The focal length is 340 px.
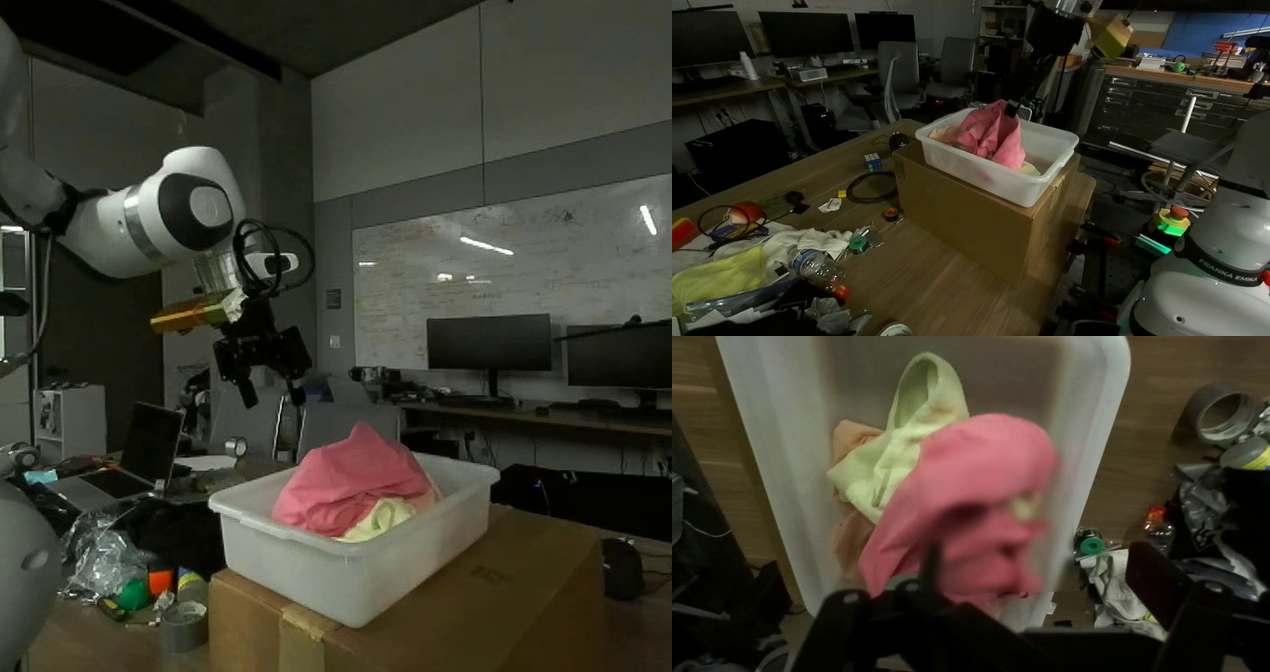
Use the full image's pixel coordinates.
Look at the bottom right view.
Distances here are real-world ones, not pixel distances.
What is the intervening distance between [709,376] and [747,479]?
0.741ft

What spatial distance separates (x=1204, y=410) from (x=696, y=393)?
2.923ft

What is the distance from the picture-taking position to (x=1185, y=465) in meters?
0.628

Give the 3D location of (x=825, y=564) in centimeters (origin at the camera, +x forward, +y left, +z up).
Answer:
(39.9, 17.1, -6.9)

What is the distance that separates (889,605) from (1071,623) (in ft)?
3.002

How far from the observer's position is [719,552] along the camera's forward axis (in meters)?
2.143

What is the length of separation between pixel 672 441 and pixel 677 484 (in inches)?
9.79

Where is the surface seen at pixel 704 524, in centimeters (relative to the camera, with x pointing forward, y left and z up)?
(200.7, 156.6, -11.1)

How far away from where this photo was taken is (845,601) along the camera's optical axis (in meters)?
0.105

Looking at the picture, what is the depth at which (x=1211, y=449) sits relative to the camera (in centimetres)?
60.7

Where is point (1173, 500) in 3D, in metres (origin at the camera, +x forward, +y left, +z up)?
(0.670, -0.393, 0.009)

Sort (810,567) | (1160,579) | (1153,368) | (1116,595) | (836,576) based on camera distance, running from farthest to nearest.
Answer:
(1116,595) → (1153,368) → (836,576) → (810,567) → (1160,579)

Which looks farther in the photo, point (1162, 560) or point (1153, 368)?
point (1153, 368)

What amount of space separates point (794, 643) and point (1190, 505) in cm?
118.0

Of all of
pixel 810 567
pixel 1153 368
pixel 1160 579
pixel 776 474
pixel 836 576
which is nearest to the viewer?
pixel 1160 579

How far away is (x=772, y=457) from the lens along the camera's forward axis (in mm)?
286

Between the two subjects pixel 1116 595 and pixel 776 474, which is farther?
pixel 1116 595

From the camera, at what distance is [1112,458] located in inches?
25.16

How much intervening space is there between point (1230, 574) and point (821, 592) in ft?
2.404

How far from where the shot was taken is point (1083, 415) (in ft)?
0.845

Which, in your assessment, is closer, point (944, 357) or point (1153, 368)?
point (944, 357)

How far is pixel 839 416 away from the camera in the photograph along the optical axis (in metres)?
0.352

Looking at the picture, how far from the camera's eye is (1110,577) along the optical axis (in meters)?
0.733
